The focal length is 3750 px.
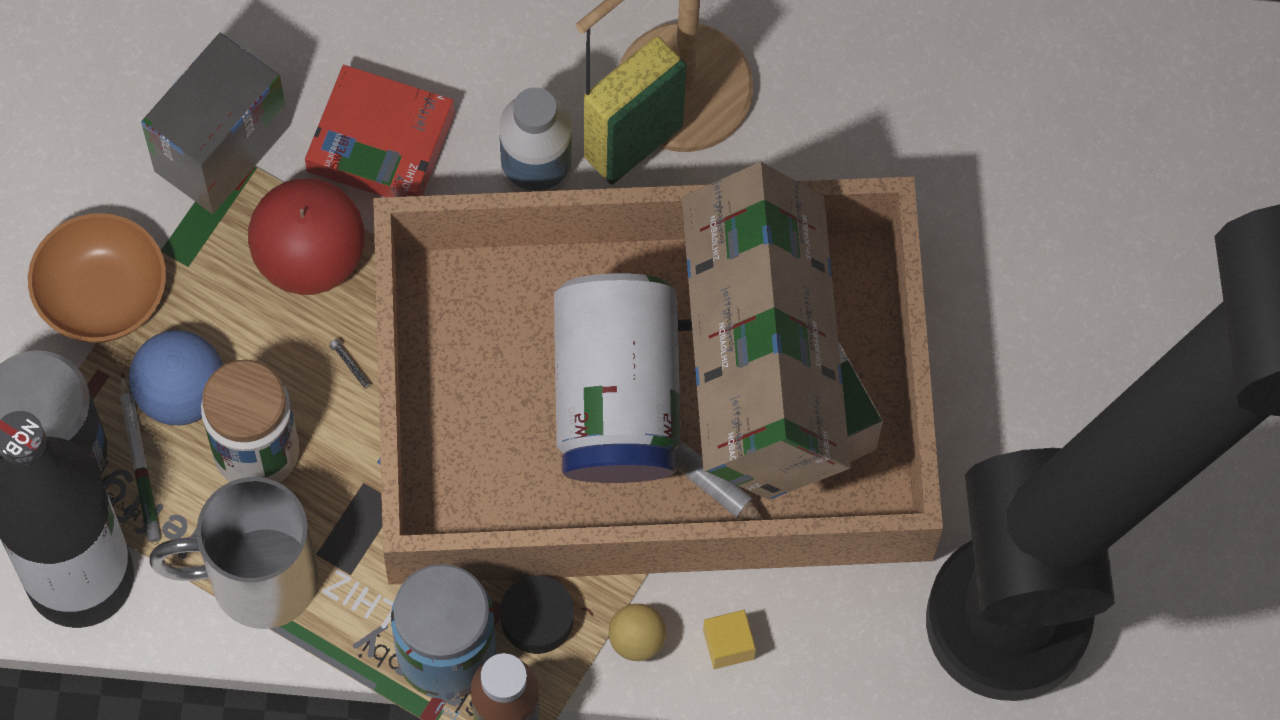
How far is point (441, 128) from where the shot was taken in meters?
2.704

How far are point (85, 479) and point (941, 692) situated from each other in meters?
0.611

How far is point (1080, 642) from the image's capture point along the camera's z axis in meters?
2.569

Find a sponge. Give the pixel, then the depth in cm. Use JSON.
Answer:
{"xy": [634, 110], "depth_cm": 259.2}

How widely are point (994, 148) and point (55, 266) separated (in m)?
0.683

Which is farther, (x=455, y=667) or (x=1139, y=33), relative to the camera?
(x=1139, y=33)

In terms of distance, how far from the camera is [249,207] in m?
2.706

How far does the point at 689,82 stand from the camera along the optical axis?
271.6 cm

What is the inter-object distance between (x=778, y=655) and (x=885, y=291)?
0.280 meters

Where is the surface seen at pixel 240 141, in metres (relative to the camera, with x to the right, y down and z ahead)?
(-0.283, -0.155, 2.657)

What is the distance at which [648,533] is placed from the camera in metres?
2.546

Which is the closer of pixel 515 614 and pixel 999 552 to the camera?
pixel 999 552

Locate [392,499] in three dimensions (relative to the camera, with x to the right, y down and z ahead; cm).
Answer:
(-16.8, 9.5, 255.2)

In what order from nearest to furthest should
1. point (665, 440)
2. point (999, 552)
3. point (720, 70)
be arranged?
1. point (999, 552)
2. point (665, 440)
3. point (720, 70)

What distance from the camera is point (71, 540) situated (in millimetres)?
2424

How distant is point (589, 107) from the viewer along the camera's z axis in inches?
102.20

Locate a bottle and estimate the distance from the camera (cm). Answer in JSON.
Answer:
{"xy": [505, 690], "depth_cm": 247.1}

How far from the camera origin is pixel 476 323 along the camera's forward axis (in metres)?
2.674

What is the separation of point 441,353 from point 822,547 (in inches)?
12.23
